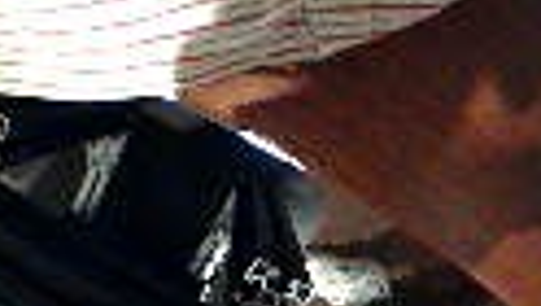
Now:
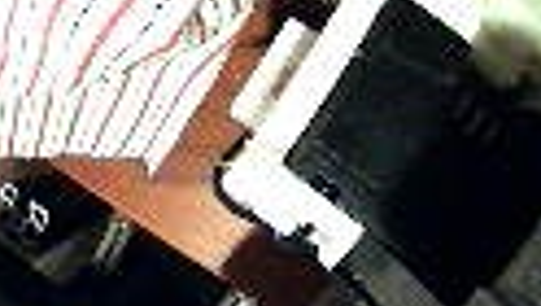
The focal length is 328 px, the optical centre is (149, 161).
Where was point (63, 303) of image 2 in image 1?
[26, 210]
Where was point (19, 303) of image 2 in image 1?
out of view
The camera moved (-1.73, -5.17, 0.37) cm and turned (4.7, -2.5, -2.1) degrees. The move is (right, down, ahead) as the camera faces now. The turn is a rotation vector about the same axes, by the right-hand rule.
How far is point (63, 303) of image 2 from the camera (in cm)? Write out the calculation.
Match in image 1: (26, 210)
Lens distortion: too large to triangulate
Depth by eye ≈ 21.8 cm
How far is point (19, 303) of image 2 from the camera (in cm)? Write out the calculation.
Match in image 1: out of view, so can't triangulate
Depth by eye ≈ 20.0 cm
